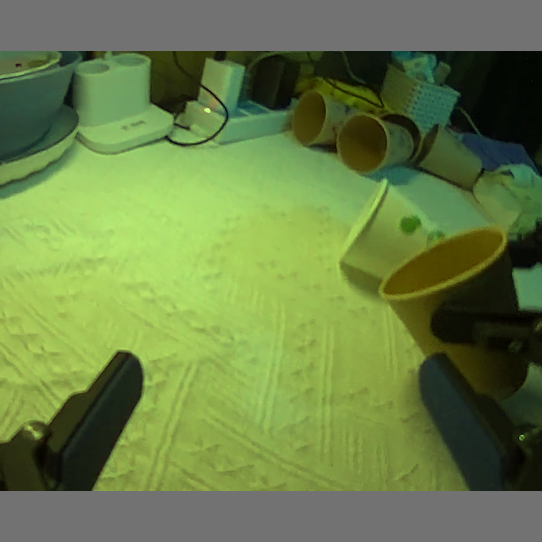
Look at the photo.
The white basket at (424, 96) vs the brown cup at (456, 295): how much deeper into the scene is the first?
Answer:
About 0.328 m further away.
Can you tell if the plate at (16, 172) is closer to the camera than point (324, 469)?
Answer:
no
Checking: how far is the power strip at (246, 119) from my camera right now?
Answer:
It's about 0.389 m away.
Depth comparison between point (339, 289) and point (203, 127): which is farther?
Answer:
Farther: point (203, 127)
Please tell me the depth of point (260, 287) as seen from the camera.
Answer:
Around 0.234 m.
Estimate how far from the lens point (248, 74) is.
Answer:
Its depth is about 0.401 m.
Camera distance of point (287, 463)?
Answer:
Around 0.153 m.
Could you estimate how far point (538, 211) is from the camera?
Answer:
Roughly 0.377 m.
